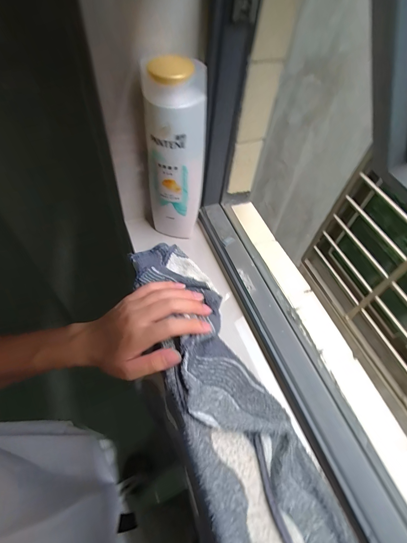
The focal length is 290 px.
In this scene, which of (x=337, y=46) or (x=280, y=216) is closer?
(x=337, y=46)

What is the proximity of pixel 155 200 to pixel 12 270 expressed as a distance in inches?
38.20

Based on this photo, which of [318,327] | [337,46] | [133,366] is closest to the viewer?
[133,366]

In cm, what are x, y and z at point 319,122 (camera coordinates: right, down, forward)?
(50.9, -65.6, 125.8)

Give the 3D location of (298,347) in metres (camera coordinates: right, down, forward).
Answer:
(0.114, 0.090, 0.347)

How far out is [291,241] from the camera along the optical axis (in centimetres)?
170.7

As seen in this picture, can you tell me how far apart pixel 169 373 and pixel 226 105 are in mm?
308

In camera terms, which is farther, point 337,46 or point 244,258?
point 337,46

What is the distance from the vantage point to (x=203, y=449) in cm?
27.7

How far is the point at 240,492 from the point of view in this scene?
10.22 inches

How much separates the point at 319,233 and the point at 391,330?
0.560m

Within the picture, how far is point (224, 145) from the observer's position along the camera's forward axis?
1.246 ft

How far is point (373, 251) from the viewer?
1.371m

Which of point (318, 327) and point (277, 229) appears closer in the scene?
point (318, 327)

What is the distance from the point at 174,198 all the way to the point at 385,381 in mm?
1447

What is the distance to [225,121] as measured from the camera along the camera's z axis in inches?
13.64

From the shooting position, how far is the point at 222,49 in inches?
10.49

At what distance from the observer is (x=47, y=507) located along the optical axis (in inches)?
11.48

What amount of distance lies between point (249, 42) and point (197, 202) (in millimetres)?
181

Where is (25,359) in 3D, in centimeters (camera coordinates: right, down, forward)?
(-21.6, 10.7, 34.8)

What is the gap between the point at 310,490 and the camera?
261 millimetres

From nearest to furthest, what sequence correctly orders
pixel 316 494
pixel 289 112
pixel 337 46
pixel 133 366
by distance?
pixel 316 494 < pixel 133 366 < pixel 337 46 < pixel 289 112

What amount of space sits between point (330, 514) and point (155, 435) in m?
1.320
